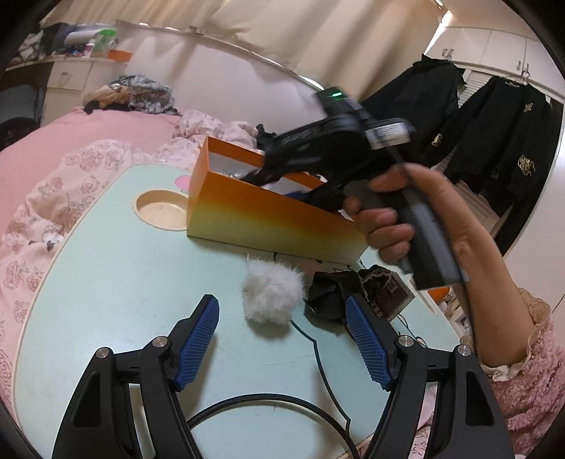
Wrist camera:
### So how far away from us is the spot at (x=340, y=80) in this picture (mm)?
The camera is 1105 millimeters from the spot at (x=340, y=80).

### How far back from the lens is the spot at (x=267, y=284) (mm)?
It's about 139 millimeters away.

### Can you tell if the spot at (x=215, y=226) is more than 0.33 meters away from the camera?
no

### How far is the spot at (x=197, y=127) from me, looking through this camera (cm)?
85.1 centimeters.

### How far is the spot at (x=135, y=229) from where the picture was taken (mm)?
About 159 millimeters from the camera.

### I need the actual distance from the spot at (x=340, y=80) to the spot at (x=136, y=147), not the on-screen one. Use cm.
roughly 134.3 centimeters

